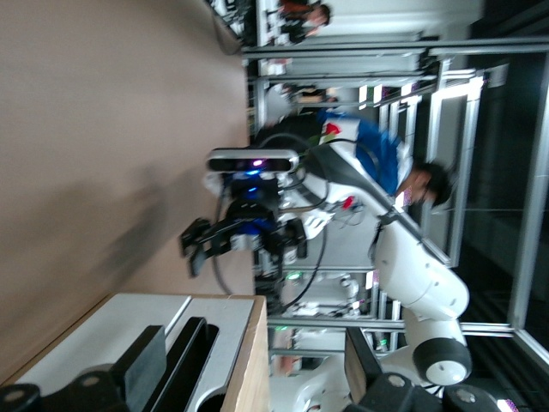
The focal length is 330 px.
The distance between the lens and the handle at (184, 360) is 27.5 cm.
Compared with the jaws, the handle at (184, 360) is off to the left.
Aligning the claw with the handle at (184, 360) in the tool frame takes 6.7 cm to the left and 7.3 cm down.
